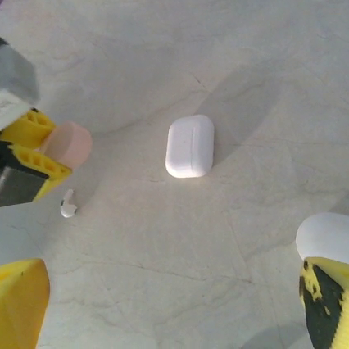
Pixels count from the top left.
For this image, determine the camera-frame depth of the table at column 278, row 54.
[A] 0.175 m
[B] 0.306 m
[B] 0.306 m
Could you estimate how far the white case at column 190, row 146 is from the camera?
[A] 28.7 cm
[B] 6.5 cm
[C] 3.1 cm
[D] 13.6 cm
[A] 28.7 cm
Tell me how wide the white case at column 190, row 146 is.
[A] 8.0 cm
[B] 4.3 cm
[B] 4.3 cm
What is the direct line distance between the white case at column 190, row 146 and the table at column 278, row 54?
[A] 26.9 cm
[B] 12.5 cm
[B] 12.5 cm
